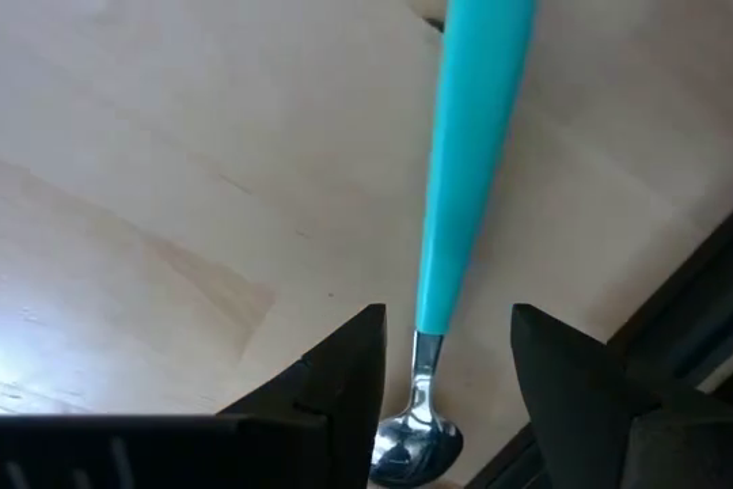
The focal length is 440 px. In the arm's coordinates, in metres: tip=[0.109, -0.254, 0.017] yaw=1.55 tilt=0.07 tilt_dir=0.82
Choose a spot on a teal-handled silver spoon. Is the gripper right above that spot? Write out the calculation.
Teal-handled silver spoon: at (473, 163)
Spot straight below the gripper: (443, 277)
Error right in the picture ~ 0.007 m
Error up in the picture ~ 0.035 m
Picture right, in the arm's axes = (cos(yaw), sin(yaw)) = (cos(1.55), sin(1.55)) = (0.021, 1.000)
Picture up, in the arm's axes = (-sin(yaw), cos(yaw)) = (-1.000, 0.021)
Move = error right * picture right + error up * picture up = 0.007 * (0.021, 1.000) + 0.035 * (-1.000, 0.021) = (-0.035, 0.008) m
Goal = tip + move = (0.109, -0.254) + (-0.035, 0.008) = (0.074, -0.246) m
Distance to move = sqrt((-0.035)**2 + 0.008**2) = 0.036 m
Lined up (within 0.02 m)? 0.036 >= 0.02, so no
